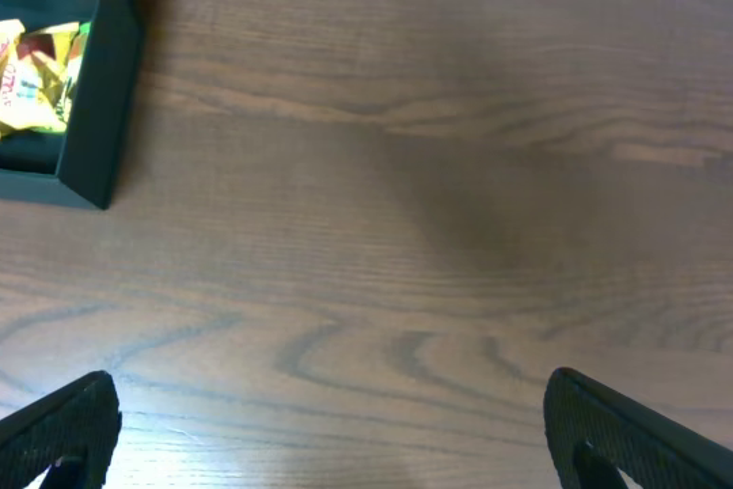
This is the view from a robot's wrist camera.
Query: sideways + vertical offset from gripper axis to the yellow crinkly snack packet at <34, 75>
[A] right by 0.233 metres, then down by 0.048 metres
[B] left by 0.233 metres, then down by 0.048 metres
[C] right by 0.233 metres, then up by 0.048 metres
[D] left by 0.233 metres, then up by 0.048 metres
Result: D
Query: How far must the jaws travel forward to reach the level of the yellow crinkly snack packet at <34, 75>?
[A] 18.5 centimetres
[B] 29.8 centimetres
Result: B
